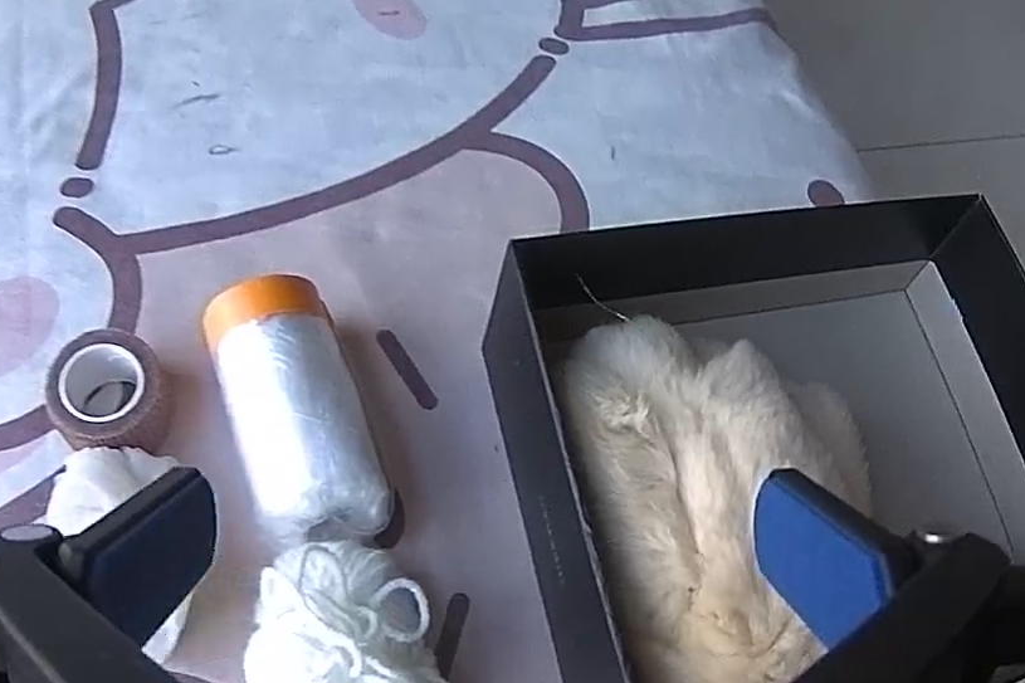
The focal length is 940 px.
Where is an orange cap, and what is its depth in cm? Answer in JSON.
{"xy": [265, 302], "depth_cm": 30.8}
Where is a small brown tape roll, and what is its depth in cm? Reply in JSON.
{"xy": [105, 385], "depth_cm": 30.3}
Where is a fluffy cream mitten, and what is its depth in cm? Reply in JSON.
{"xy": [702, 479], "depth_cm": 25.7}
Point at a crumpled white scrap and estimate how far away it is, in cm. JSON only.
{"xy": [98, 479], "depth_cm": 27.0}
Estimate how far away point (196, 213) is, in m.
0.37
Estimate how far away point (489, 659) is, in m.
0.29
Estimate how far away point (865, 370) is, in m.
0.36
